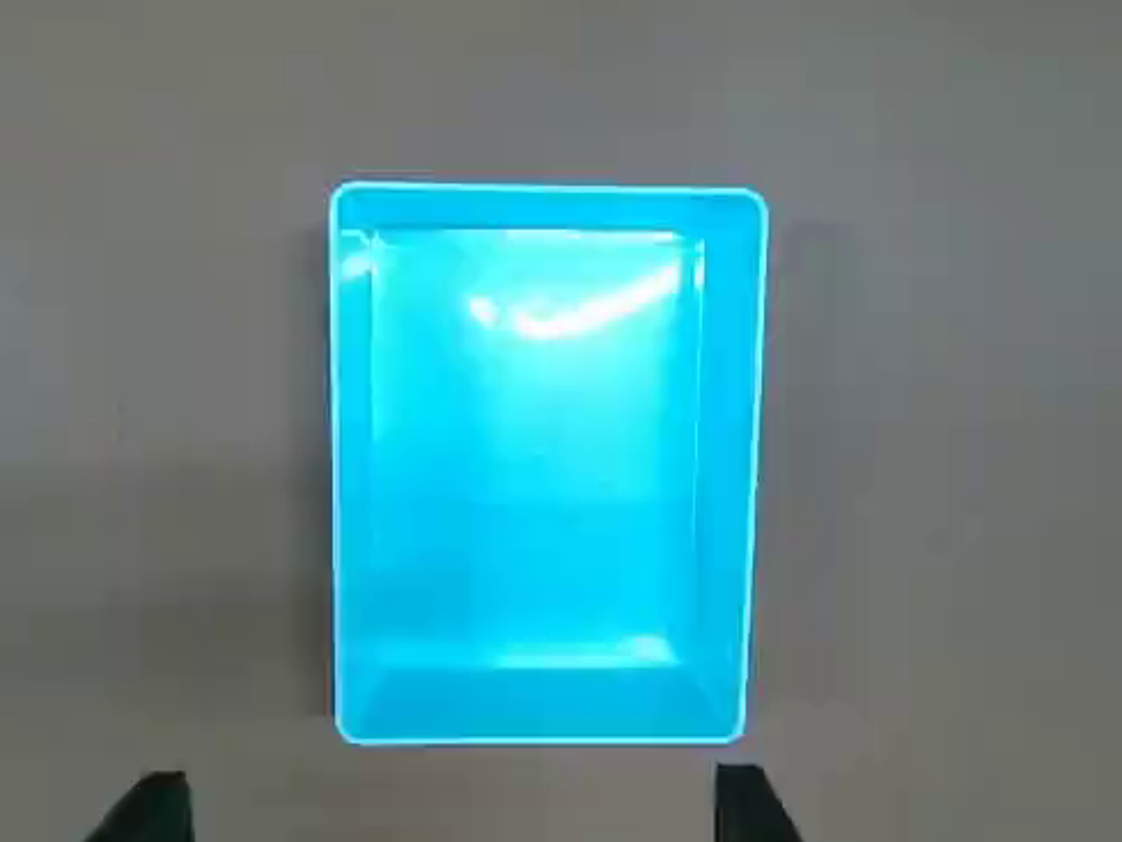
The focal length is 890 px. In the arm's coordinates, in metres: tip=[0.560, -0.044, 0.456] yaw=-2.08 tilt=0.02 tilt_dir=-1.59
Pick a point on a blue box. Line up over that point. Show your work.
Blue box: at (542, 462)
Going straight down, the gripper lands at: (486, 474)
Offset right in the picture ~ 0.039 m
Offset up in the picture ~ 0.009 m
Picture right, in the arm's axes = (cos(yaw), sin(yaw)) = (cos(-2.08), sin(-2.08)) = (-0.487, -0.873)
Picture up, in the arm's axes = (-sin(yaw), cos(yaw)) = (0.873, -0.487)
Move = offset right * picture right + offset up * picture up = 0.039 * (-0.487, -0.873) + 0.009 * (0.873, -0.487) = (-0.011, -0.038) m
Goal = tip + move = (0.560, -0.044) + (-0.011, -0.038) = (0.549, -0.082) m
Length of the move = sqrt((-0.011)**2 + (-0.038)**2) = 0.040 m
Lined up before the move (within 0.02 m)? 0.040 >= 0.02, so no
